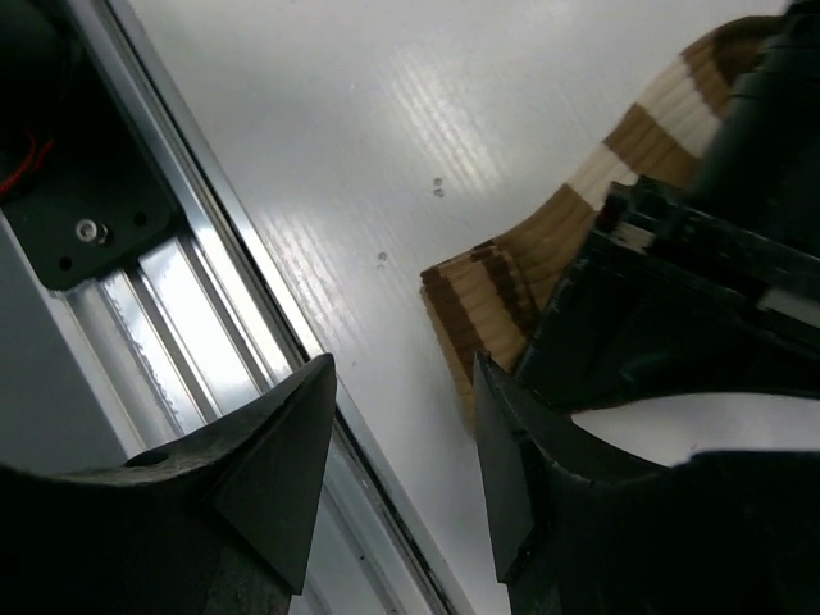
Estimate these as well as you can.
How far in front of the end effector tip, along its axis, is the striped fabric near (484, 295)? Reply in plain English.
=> Counting only the direction the gripper points, the striped fabric near (484, 295) is ahead of the jaw tips by 5.2 centimetres.
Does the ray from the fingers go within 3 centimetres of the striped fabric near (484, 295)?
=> no
